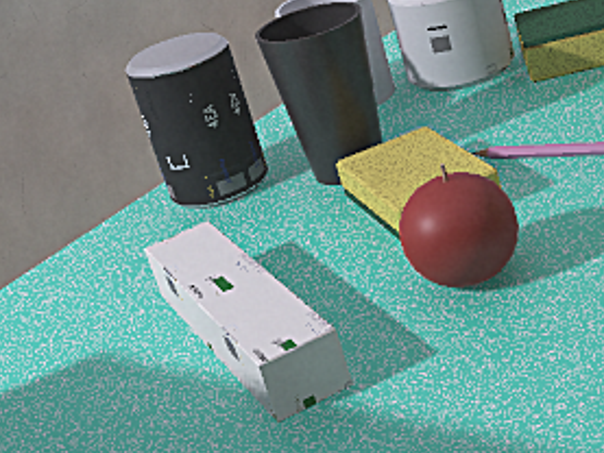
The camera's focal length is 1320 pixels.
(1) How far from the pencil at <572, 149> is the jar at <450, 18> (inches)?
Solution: 7.5 inches
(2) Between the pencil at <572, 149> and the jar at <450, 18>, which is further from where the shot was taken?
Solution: the jar
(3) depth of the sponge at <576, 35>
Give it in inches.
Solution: 38.7 inches
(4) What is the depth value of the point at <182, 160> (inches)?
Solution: 37.0 inches
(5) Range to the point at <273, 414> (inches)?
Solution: 26.8 inches
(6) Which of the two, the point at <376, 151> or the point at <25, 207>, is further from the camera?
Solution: the point at <25, 207>
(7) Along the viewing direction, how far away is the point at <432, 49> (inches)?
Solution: 40.1 inches
